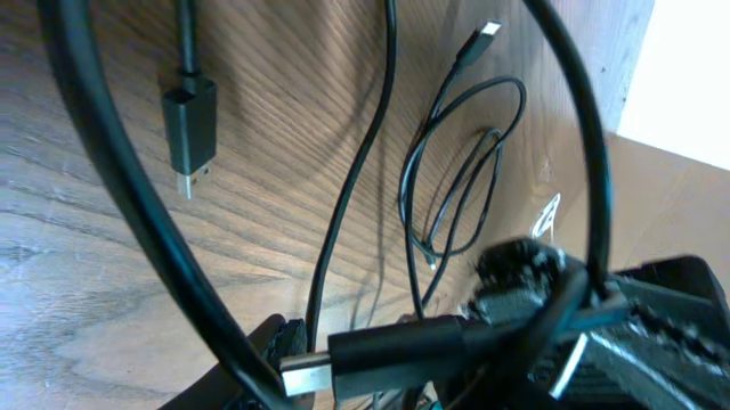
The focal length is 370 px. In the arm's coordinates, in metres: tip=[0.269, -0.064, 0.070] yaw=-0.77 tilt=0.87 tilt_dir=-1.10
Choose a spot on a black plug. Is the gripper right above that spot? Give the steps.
Black plug: at (394, 346)
Where the gripper would land: (197, 198)
Gap right in the image ~ -0.004 m
Gap up in the image ~ 0.014 m (as if seen from straight overhead; perspective puts the point's pixel below the landing spot)
Image right, in the arm's axes = (cos(yaw), sin(yaw)) = (cos(-0.77), sin(-0.77)) = (0.718, -0.696)
Image up, in the arm's axes = (-sin(yaw), cos(yaw)) = (0.696, 0.718)
Move = gap right * image right + gap up * image up = -0.004 * (0.718, -0.696) + 0.014 * (0.696, 0.718) = (0.007, 0.013) m
New position = tip + move = (0.269, -0.064) + (0.007, 0.013) = (0.276, -0.051) m
Distance to move = sqrt(0.007**2 + 0.013**2) = 0.015 m
Lined up (within 0.02 m)? 0.015 < 0.02, so yes
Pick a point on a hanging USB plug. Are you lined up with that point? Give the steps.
Hanging USB plug: at (191, 126)
Where the gripper would land: (197, 198)
Gap right in the image ~ 0.004 m
Gap up in the image ~ 0.030 m
Image right, in the arm's axes = (cos(yaw), sin(yaw)) = (cos(-0.77), sin(-0.77)) = (0.718, -0.696)
Image up, in the arm's axes = (-sin(yaw), cos(yaw)) = (0.696, 0.718)
Move = gap right * image right + gap up * image up = 0.004 * (0.718, -0.696) + 0.030 * (0.696, 0.718) = (0.024, 0.019) m
New position = tip + move = (0.269, -0.064) + (0.024, 0.019) = (0.293, -0.045) m
Distance to move = sqrt(0.024**2 + 0.019**2) = 0.031 m
Lined up (within 0.02 m)? 0.031 >= 0.02, so no
